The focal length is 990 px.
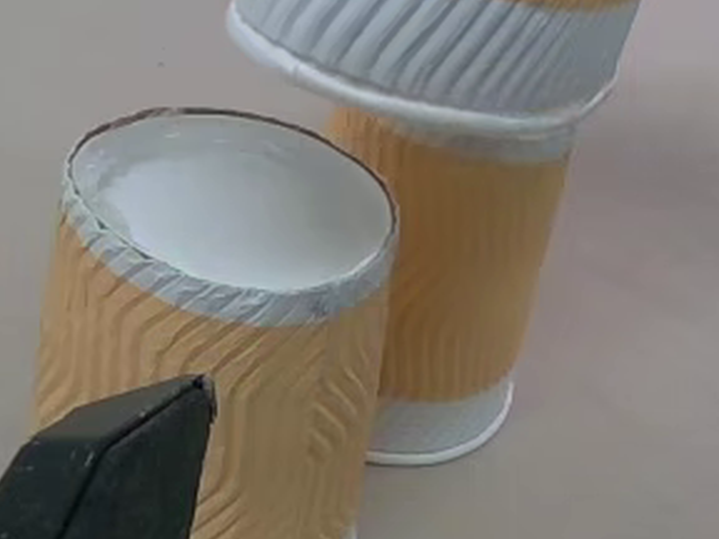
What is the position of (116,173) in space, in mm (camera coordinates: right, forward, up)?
(-38, 160, 15)

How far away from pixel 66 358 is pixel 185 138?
4.1 centimetres

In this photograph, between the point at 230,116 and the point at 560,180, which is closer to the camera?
the point at 230,116

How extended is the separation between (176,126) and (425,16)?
46 millimetres

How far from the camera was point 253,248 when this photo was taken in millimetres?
154

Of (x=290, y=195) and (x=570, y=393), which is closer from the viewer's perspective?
(x=290, y=195)

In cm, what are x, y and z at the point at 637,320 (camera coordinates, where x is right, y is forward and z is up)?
(8.7, 30.1, -1.6)

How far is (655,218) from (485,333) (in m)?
0.152

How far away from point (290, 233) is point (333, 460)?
1.69 inches

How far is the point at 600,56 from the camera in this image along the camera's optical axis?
0.178 metres

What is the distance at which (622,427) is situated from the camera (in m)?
0.260

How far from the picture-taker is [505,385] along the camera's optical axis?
252 mm

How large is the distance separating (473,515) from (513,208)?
72mm

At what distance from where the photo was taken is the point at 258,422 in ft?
0.521

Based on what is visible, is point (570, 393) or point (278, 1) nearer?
point (278, 1)

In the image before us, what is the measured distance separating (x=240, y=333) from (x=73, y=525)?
0.080m

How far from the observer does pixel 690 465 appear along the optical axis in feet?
0.829

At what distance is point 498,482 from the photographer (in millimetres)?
235

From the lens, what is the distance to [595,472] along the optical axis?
0.801 ft

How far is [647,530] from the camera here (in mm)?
232

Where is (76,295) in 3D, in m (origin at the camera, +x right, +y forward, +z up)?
(-0.043, 0.156, -0.004)
